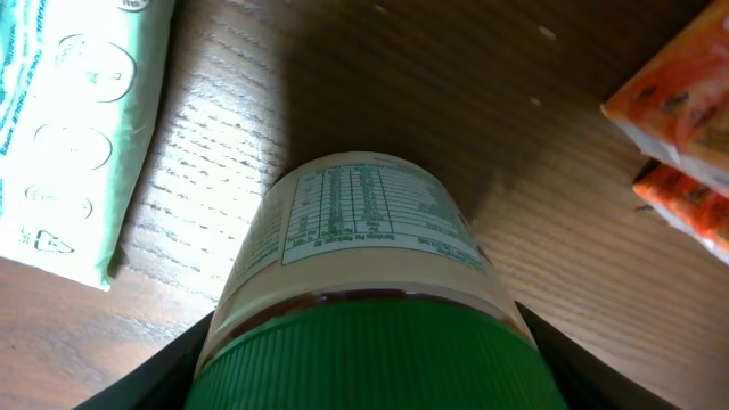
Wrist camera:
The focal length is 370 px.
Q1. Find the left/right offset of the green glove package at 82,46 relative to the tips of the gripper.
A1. Just about 4.8 cm left.

